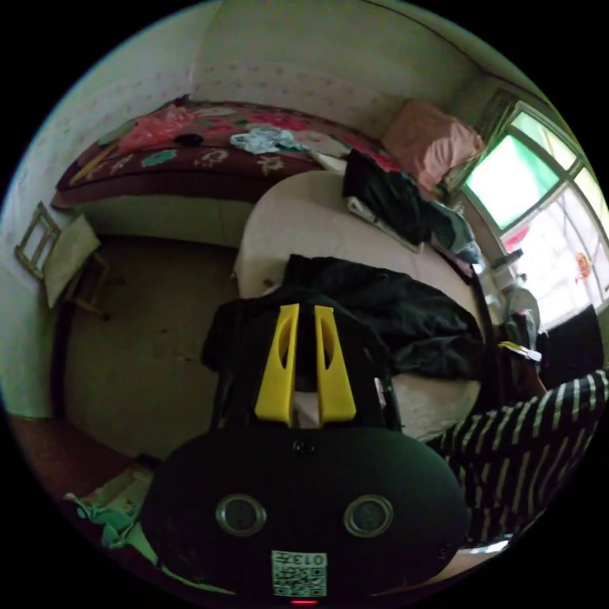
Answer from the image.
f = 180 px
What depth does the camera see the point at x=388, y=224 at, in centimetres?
around 60.2 centimetres
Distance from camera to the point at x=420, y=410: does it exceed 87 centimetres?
no
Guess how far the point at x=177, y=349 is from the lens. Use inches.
around 39.3 inches
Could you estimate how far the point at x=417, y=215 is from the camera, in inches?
around 23.1 inches
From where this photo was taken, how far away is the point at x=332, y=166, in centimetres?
around 79.3 centimetres
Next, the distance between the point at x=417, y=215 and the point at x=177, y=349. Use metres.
around 1.530 metres
